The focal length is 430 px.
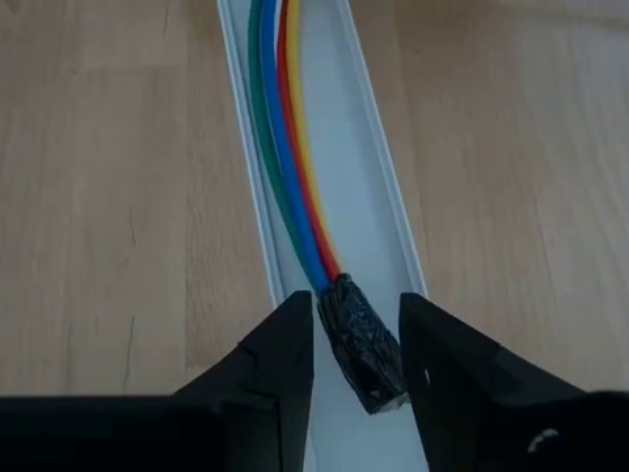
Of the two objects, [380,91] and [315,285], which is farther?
[380,91]

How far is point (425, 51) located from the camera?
0.180 m

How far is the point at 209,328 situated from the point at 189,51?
0.115 m

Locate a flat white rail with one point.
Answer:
[375, 172]

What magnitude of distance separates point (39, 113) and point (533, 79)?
20.4 centimetres

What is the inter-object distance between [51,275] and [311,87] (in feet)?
0.399

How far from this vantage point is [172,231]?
160 millimetres

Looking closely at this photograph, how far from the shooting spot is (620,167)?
168mm

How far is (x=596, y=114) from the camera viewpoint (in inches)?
6.83

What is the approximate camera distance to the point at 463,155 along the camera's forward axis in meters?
0.168

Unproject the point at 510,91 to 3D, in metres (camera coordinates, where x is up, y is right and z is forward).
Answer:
(0.060, 0.081, 0.176)

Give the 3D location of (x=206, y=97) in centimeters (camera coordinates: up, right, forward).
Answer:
(5.7, -4.5, 17.4)

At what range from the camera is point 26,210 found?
161mm

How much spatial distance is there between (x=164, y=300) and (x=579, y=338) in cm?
14.9

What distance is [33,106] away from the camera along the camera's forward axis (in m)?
0.171

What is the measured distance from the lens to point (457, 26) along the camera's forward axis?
0.183 meters
